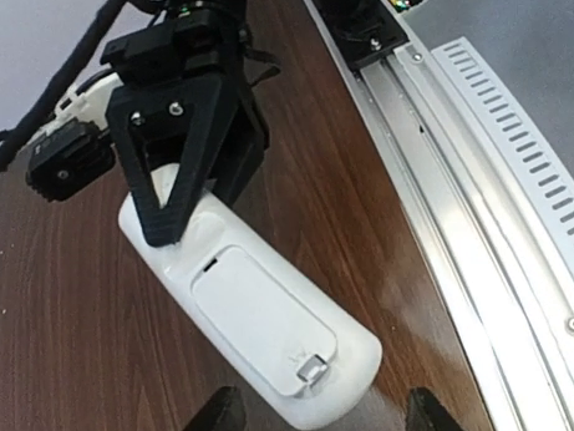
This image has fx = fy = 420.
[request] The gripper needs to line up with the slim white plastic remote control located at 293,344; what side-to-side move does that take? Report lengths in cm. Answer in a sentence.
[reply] With respect to the gripper tips, the lateral displacement of the slim white plastic remote control located at 293,344 is 1.0 cm to the left.
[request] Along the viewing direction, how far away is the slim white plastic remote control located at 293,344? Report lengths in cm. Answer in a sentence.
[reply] The distance between the lens and the slim white plastic remote control located at 293,344 is 13.7 cm.
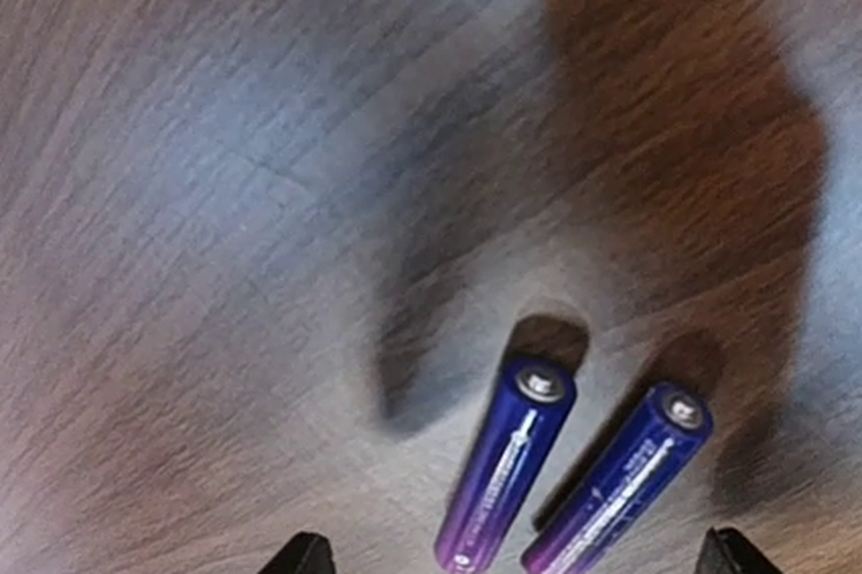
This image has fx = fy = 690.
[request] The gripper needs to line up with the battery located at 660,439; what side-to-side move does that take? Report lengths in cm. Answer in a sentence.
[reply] With respect to the gripper tips, the lateral displacement of the battery located at 660,439 is 1.8 cm to the right.
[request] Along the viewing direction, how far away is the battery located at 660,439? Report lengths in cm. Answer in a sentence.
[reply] The distance between the lens and the battery located at 660,439 is 8.3 cm.
